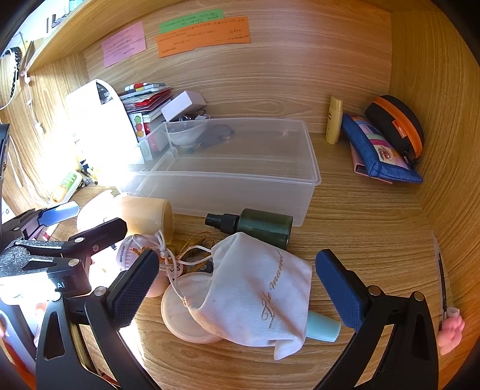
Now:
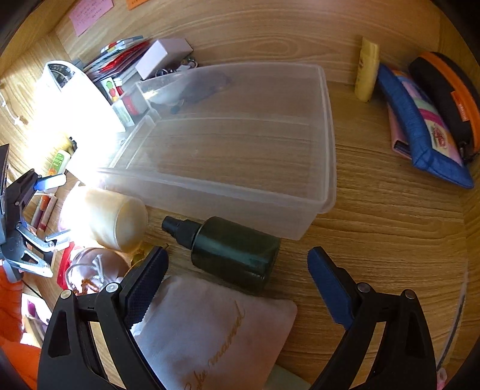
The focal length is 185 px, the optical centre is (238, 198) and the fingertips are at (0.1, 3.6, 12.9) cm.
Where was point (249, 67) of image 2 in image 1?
[248, 121]
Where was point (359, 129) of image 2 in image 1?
[330, 162]
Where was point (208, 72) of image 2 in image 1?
[219, 123]
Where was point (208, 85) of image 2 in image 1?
[217, 134]
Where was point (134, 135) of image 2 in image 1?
[160, 164]
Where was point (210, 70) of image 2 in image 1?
[220, 121]
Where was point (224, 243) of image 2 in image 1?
[258, 222]
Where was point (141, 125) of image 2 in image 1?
[164, 158]
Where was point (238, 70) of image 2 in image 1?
[240, 123]
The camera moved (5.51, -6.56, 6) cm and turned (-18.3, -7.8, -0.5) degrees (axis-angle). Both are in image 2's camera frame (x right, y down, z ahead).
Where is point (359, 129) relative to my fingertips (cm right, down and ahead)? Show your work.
Match in image 1: (330, 162)
Lens distortion: too large to triangulate
Estimated depth ≈ 18.1 cm
Right of the camera ≈ 15.0 cm
Down from the camera ≈ -8.4 cm
From the fingertips = (right, down, depth) - fingertips = (15.0, -8.4, 18.1) - (0.1, 3.6, 12.9) = (14.9, -12.0, 5.2) cm
Would closing now pinch that exact spot? no
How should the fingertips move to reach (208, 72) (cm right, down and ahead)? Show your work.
Match in image 1: (219, 123)
Lens distortion: too large to triangulate
Estimated depth ≈ 18.5 cm
Right of the camera ≈ -3.6 cm
Down from the camera ≈ -15.3 cm
From the fingertips = (right, down, depth) - fingertips = (-3.6, -15.3, 18.5) - (0.1, 3.6, 12.9) = (-3.7, -18.9, 5.6) cm
Would closing now pinch that exact spot? no
